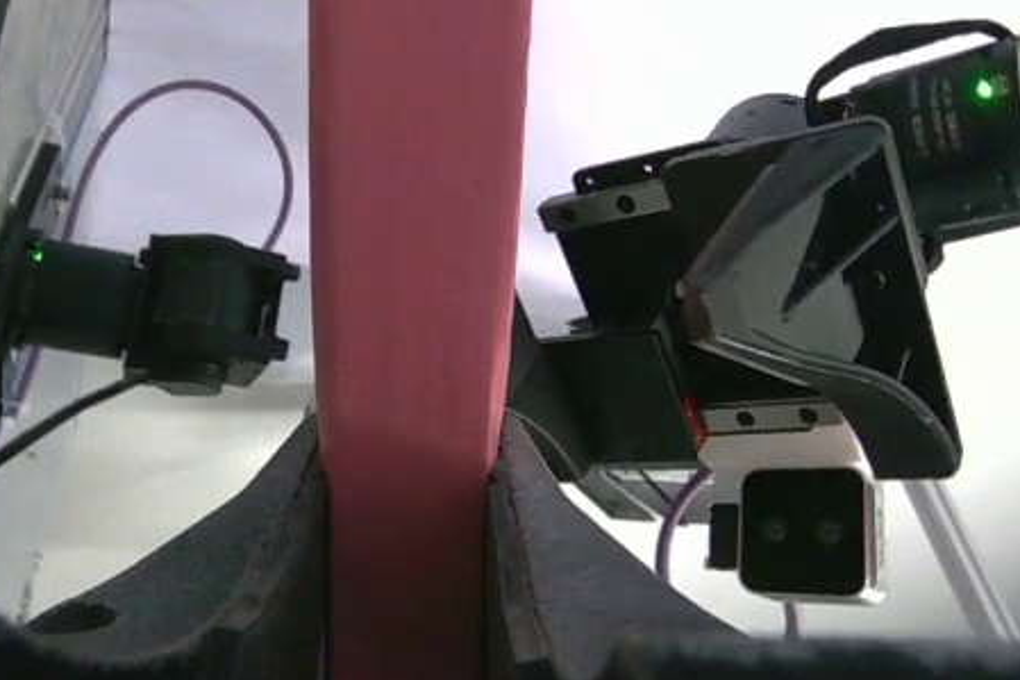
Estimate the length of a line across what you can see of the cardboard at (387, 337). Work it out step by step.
True size ≈ 2.1 cm
Endpoints: (316, 337), (507, 337)
Size in the image = 507 - 316 = 191 px
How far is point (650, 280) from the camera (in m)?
0.308
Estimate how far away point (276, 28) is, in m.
0.767
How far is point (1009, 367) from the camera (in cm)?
116.9
